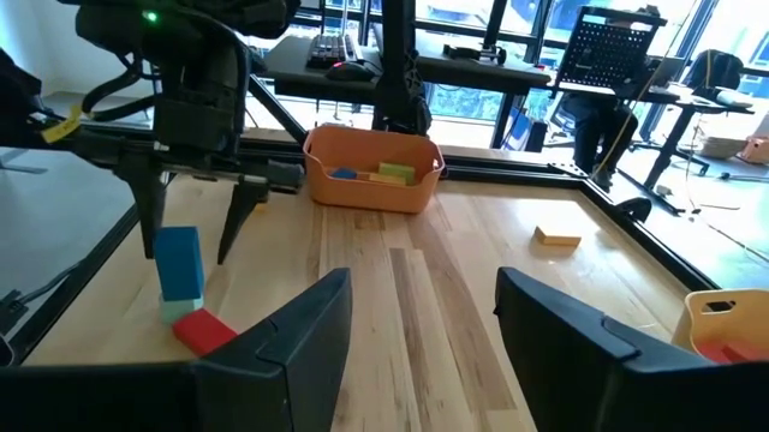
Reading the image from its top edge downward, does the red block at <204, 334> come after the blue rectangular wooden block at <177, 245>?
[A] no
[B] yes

B

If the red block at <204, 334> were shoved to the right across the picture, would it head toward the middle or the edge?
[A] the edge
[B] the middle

B

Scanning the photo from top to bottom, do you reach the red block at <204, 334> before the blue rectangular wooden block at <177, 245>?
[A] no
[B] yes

A

